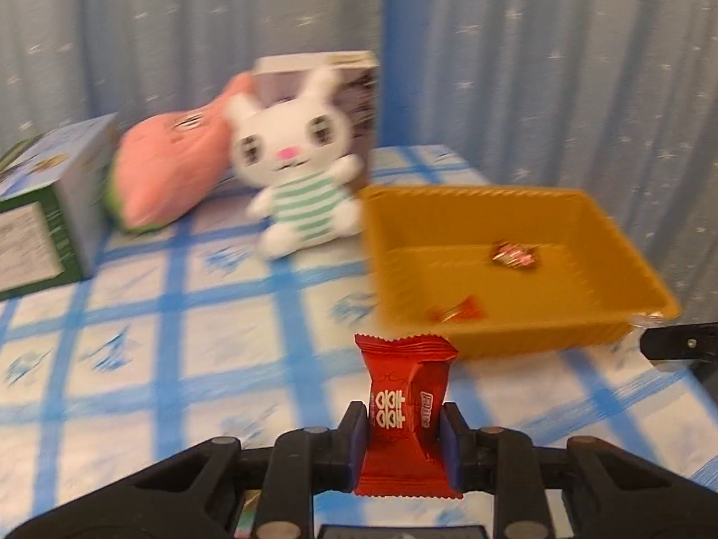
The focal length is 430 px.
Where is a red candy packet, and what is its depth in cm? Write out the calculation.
Pixel: (406, 415)
Edge pixels: (407, 496), (408, 337)
Apparent size = sqrt((408 - 407)^2 + (496 - 337)^2) = 159 px
Physical size: about 5.7 cm
Depth = focal length * physical size / apparent size = 430 * 5.7 / 159 = 15.4 cm
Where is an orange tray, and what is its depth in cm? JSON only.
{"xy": [630, 251], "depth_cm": 39.0}
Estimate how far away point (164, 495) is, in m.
0.06
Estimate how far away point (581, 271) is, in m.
0.46
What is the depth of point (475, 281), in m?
0.44
